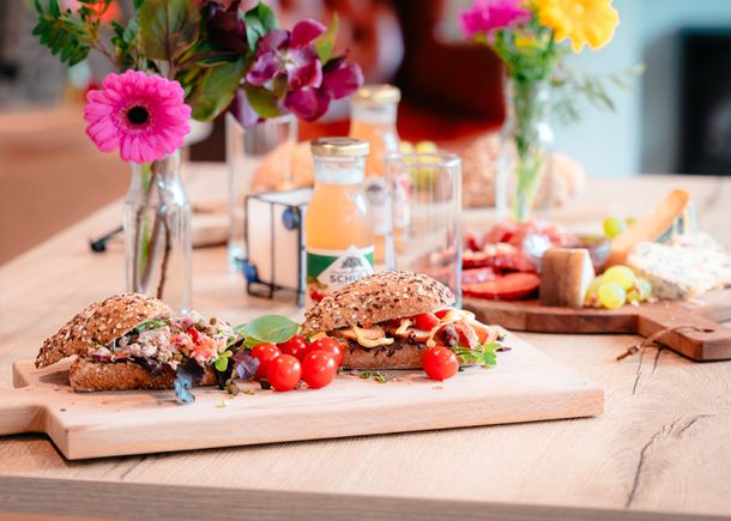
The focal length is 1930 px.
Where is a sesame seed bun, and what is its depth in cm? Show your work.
Location: (378, 301)
Edge pixels: (304, 316), (446, 286)
Apparent span = sqrt((446 - 304)^2 + (316 - 286)^2) = 145 px
Real span ≈ 9.9 cm
Depth = focal length * real span / apparent span = 1930 * 9.9 / 145 = 131.8 cm
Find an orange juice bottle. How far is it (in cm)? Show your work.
Location: (381, 145)
Edge pixels: (374, 85), (380, 261)
Apparent span = sqrt((380 - 374)^2 + (261 - 85)^2) = 176 px
Real span ≈ 16.0 cm
Depth = focal length * real span / apparent span = 1930 * 16.0 / 176 = 175.5 cm
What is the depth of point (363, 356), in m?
1.317
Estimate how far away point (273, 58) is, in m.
1.465
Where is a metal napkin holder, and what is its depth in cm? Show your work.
Location: (276, 242)
Edge pixels: (272, 297), (278, 192)
Apparent span = sqrt((278 - 272)^2 + (297 - 192)^2) = 105 px
Real span ≈ 8.8 cm
Depth = focal length * real span / apparent span = 1930 * 8.8 / 105 = 161.8 cm
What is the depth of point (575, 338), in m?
1.486
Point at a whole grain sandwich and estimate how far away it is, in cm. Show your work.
Location: (393, 320)
Edge pixels: (304, 320), (499, 329)
Apparent span = sqrt((499 - 304)^2 + (329 - 320)^2) = 195 px
Real span ≈ 13.3 cm
Depth = focal length * real span / apparent span = 1930 * 13.3 / 195 = 131.6 cm
